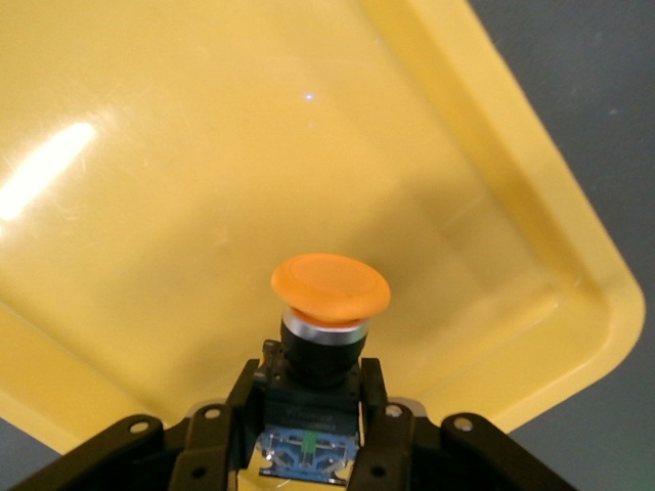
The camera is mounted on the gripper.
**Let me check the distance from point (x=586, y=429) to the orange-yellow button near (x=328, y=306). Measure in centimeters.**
Around 22.0 cm.

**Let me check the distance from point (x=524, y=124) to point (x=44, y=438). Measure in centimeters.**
Around 25.8 cm.

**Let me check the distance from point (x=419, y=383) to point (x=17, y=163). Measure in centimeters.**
Around 22.4 cm.

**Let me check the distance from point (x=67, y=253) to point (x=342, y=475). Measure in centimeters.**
Around 15.9 cm.

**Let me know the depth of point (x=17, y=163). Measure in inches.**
Around 6.7 in.

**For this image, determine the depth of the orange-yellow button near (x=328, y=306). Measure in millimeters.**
Around 125 mm.

